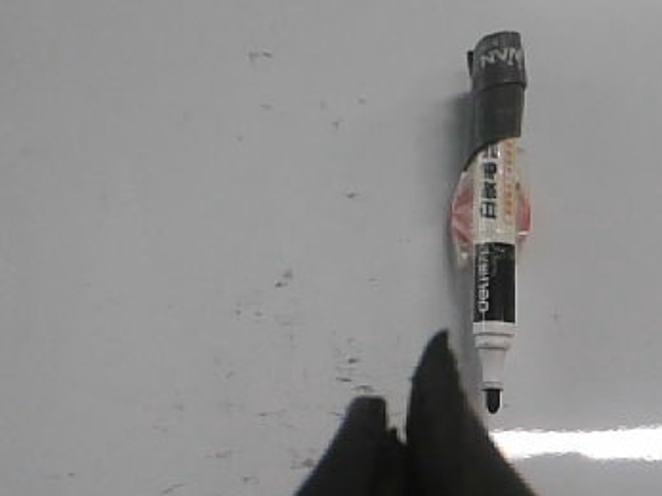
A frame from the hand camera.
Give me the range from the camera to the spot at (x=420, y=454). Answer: 10.5 cm
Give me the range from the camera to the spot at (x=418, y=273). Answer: 34.9 cm
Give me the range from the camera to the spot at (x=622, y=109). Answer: 35.8 cm
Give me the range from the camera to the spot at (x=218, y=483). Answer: 33.5 cm
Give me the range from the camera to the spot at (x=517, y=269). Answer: 34.6 cm
